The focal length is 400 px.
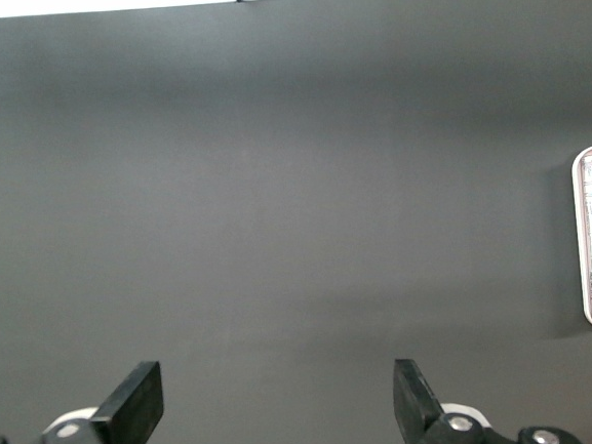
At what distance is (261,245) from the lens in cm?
57.6

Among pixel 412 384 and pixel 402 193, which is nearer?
pixel 412 384

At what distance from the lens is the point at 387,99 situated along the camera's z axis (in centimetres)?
56.6

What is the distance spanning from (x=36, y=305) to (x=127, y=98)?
33.1 centimetres

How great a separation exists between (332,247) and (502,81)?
0.336m

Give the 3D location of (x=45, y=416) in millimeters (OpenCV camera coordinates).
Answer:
(-379, 296, 598)

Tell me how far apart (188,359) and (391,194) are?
383 millimetres

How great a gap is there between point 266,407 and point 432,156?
0.442 m

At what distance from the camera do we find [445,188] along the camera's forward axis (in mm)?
565

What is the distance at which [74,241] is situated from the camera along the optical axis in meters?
0.583

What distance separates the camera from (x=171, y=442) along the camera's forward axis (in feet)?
1.952

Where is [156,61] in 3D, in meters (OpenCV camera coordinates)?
(-0.199, -0.230, 0.577)

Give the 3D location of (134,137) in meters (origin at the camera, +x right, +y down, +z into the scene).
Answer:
(-0.231, -0.121, 0.579)

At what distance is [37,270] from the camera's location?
0.586 meters

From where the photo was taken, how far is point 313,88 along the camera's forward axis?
0.570 meters

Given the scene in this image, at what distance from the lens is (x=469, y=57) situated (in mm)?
563

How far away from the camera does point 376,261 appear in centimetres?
57.1

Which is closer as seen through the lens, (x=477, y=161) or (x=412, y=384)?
(x=412, y=384)

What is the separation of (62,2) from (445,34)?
54.9cm

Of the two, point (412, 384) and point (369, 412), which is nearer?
point (412, 384)

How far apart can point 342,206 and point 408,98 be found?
0.587ft
